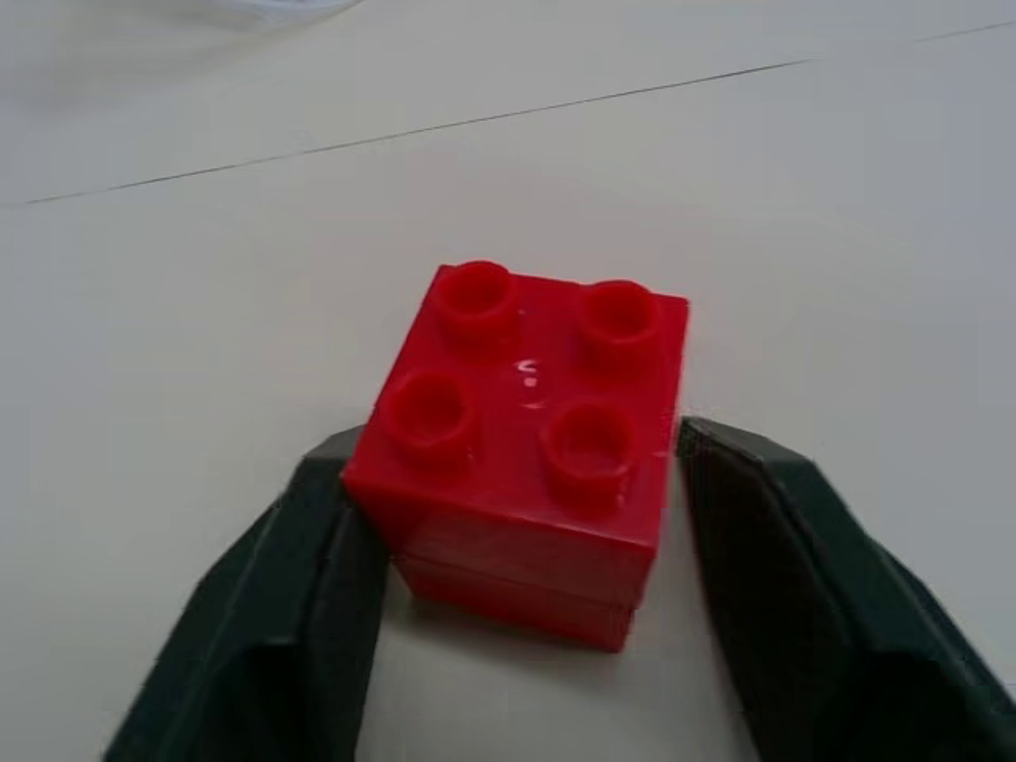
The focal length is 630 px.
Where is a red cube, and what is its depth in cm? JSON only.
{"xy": [505, 469], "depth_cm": 6.9}
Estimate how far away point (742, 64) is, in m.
0.166
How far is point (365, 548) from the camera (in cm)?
7.5
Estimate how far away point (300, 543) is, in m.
0.066
